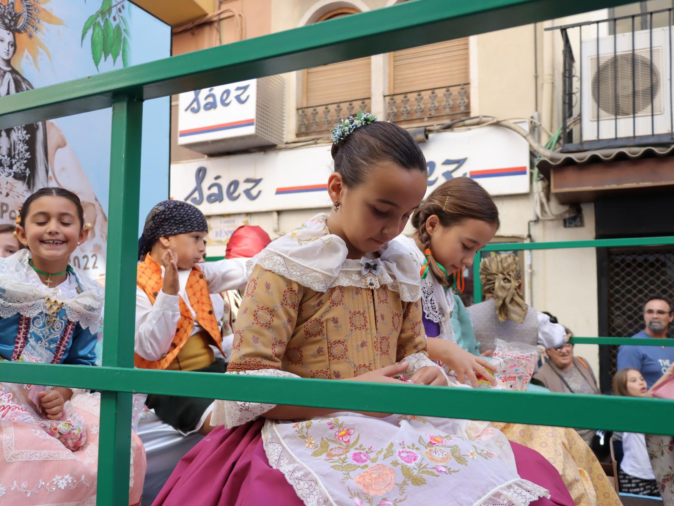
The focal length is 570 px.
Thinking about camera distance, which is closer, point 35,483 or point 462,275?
point 35,483

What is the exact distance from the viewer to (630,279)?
22.4ft

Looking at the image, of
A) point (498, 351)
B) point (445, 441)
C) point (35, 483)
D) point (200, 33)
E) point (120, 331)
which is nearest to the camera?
point (120, 331)

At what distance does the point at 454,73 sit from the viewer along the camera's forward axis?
7.88 meters

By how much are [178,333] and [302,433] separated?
1.68m

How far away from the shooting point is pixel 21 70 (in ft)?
9.57

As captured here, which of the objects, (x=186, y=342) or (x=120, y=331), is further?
(x=186, y=342)

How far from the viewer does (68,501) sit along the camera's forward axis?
1.53 metres

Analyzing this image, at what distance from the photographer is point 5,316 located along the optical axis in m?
1.75

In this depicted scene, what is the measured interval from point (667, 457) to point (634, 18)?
5.80m

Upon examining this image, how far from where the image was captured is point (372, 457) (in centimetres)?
104

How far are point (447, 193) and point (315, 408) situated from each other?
4.18 ft

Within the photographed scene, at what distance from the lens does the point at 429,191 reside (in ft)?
24.8

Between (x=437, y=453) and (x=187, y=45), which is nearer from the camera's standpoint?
(x=437, y=453)

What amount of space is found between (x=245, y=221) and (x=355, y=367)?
25.4 ft

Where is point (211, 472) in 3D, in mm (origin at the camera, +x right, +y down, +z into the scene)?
(-255, 447, 1155)

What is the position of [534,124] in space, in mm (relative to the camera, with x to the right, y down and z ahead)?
(2486, -1621, 7166)

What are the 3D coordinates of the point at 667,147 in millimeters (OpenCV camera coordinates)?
(3578, -1138, 6161)

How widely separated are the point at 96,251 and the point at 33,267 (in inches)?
58.6

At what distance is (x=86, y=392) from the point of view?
6.73ft

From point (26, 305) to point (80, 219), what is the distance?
0.34 m

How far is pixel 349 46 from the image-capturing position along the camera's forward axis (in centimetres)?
78

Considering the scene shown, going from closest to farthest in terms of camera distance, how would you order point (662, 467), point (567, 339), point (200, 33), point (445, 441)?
1. point (445, 441)
2. point (662, 467)
3. point (567, 339)
4. point (200, 33)
